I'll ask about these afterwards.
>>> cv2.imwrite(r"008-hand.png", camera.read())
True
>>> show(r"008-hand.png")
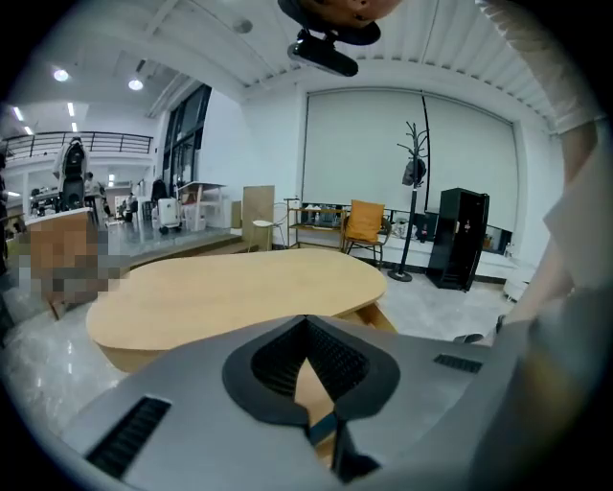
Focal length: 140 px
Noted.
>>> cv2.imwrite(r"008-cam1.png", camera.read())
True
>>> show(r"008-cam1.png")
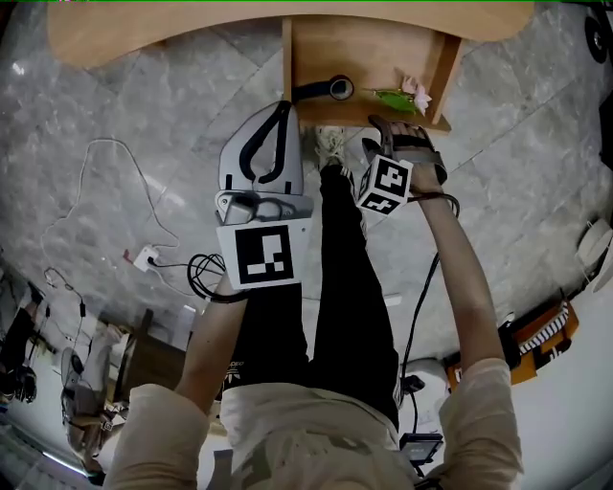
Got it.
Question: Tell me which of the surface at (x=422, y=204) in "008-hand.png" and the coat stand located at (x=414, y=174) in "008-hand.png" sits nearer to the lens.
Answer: The coat stand located at (x=414, y=174) in "008-hand.png"

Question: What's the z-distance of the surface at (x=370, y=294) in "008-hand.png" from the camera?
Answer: 0.39 m

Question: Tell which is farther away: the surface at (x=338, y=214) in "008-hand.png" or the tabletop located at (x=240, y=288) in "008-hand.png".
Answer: The surface at (x=338, y=214) in "008-hand.png"

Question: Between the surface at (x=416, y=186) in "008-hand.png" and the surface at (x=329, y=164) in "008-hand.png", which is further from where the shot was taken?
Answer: The surface at (x=329, y=164) in "008-hand.png"

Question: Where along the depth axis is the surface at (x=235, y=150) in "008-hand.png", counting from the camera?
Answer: 2.17 m

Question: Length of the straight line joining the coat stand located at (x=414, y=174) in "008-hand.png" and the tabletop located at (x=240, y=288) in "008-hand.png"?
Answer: 1.81 m

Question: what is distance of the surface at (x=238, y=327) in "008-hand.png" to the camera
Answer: 0.25 m

